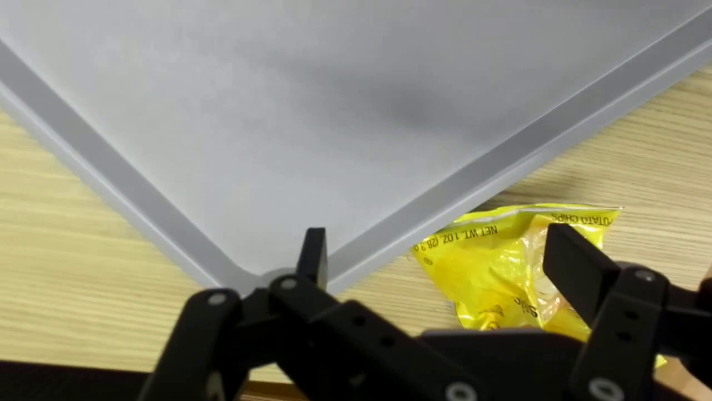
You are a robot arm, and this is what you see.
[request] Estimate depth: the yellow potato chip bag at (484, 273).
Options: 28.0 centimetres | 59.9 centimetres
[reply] 28.0 centimetres
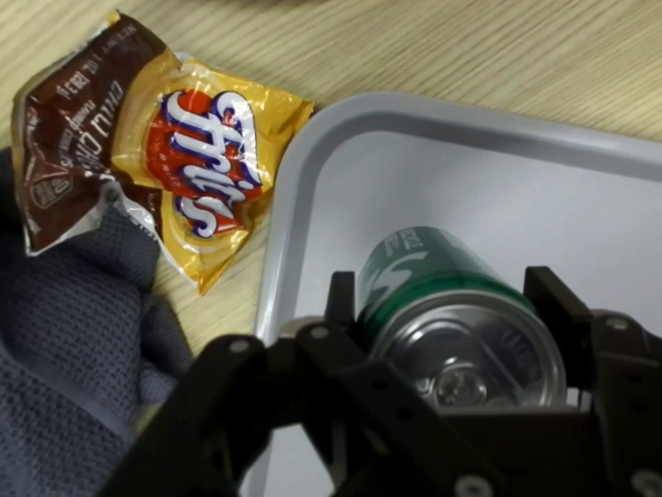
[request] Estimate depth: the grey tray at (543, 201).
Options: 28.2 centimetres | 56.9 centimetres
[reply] 28.2 centimetres
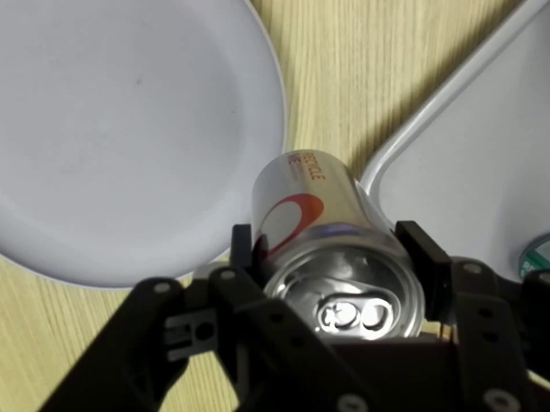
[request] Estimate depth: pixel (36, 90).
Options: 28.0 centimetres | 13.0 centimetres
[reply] 28.0 centimetres
